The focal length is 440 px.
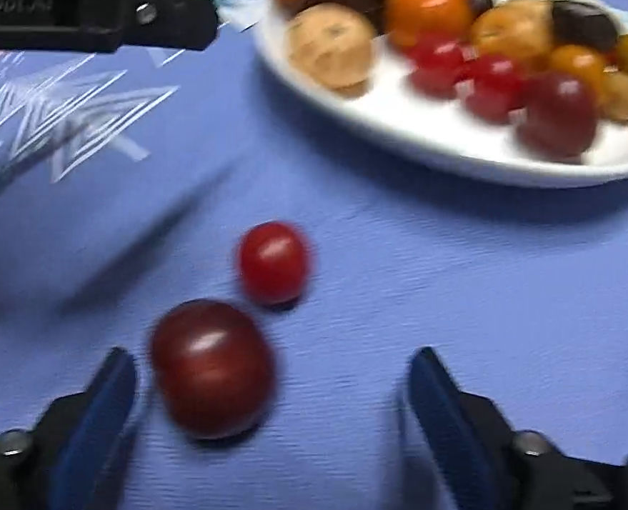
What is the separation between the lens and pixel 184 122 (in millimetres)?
217

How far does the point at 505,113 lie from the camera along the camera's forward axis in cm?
19.0

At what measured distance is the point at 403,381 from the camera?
5.38 inches

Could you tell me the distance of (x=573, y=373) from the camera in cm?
13.3

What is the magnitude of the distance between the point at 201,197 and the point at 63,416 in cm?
12.4

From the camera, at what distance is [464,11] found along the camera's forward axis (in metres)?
0.206

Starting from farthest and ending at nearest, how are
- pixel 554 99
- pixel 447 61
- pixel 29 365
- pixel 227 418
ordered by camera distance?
1. pixel 447 61
2. pixel 554 99
3. pixel 29 365
4. pixel 227 418

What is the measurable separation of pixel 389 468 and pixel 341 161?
0.424 feet

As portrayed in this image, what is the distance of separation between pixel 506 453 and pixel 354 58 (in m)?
0.176

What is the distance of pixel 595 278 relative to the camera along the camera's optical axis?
15.4 centimetres

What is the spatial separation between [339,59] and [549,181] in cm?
10.7

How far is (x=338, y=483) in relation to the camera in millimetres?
118

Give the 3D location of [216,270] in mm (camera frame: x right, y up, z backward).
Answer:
(-37, -6, -163)

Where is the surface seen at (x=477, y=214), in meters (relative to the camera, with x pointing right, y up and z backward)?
(0.069, 0.016, -0.175)

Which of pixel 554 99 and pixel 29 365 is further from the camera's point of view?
pixel 554 99

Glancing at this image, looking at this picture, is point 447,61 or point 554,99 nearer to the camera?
point 554,99

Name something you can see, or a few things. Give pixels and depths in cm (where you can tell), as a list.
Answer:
- white plate (421, 130)
- dark red plum (213, 369): 10.7 cm
- small red tomato (274, 263): 14.1 cm

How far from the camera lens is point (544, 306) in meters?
0.149
